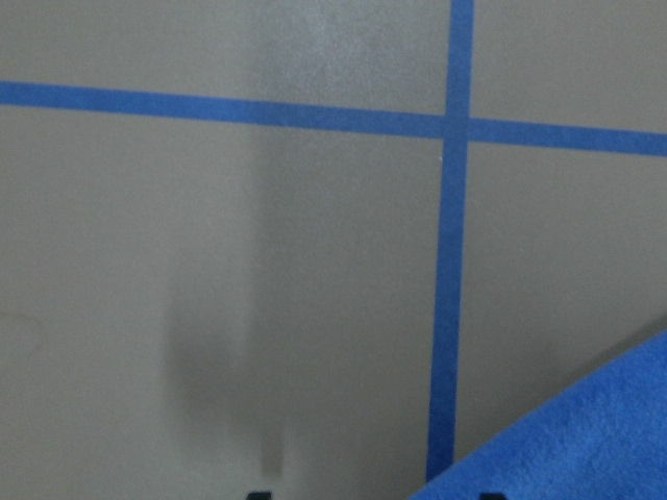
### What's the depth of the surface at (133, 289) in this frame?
In camera coordinates, the surface at (133, 289) has a depth of 18.5 cm.

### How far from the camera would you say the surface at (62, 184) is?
The surface at (62, 184) sits 19.0 cm from the camera.

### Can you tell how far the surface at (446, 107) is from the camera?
In camera coordinates, the surface at (446, 107) has a depth of 19.8 cm.

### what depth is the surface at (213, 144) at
The distance between the lens and the surface at (213, 144) is 19.4 cm.

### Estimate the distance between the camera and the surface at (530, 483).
In this image, the depth of the surface at (530, 483) is roughly 16.8 cm.

